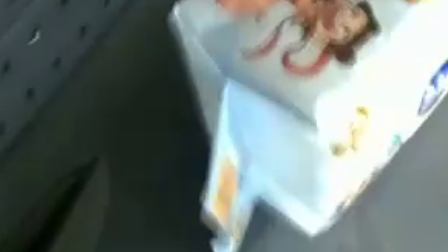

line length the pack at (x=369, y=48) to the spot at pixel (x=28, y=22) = 222 millimetres
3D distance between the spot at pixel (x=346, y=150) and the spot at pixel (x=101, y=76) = 191 millimetres
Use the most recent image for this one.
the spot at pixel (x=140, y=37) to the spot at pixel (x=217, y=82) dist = 172 millimetres
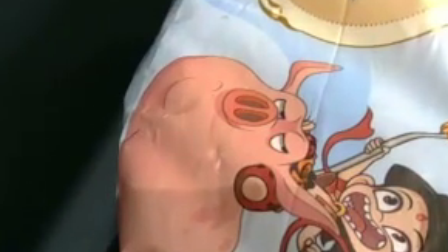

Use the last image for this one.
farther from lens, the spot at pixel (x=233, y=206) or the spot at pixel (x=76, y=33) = the spot at pixel (x=76, y=33)
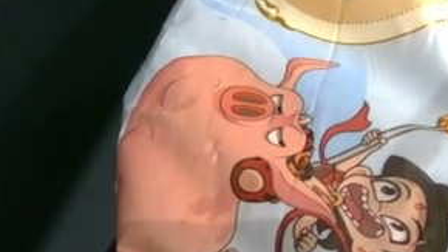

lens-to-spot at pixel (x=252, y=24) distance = 119 millimetres
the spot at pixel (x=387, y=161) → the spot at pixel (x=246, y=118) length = 28 millimetres
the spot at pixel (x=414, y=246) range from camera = 81 millimetres
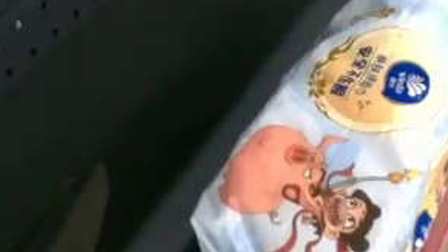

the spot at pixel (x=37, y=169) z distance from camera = 349 millimetres
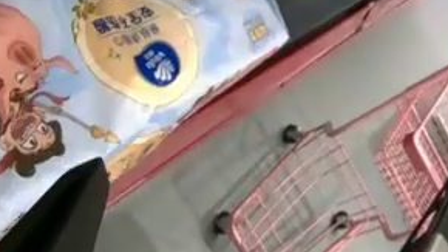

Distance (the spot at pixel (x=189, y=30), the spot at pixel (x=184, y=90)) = 31 millimetres
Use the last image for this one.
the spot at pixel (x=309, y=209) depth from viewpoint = 1874 millimetres
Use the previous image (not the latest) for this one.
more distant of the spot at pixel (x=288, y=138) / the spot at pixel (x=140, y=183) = the spot at pixel (x=140, y=183)
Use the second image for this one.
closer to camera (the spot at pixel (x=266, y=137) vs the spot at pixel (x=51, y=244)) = the spot at pixel (x=266, y=137)
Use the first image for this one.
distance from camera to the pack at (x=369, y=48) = 163 millimetres
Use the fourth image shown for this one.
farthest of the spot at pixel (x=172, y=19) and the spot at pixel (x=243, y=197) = the spot at pixel (x=172, y=19)
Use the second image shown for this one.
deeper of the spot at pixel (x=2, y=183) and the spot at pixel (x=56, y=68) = the spot at pixel (x=56, y=68)
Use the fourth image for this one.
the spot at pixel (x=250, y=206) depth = 181 millimetres
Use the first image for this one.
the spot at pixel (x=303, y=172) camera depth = 182 millimetres
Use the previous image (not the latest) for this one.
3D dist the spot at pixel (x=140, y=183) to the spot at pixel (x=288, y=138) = 155 millimetres
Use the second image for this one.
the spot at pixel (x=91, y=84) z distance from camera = 255 millimetres
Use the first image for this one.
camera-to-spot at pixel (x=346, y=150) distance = 173 millimetres
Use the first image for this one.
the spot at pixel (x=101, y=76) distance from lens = 322 millimetres
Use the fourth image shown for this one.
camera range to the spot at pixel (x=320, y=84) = 222 millimetres
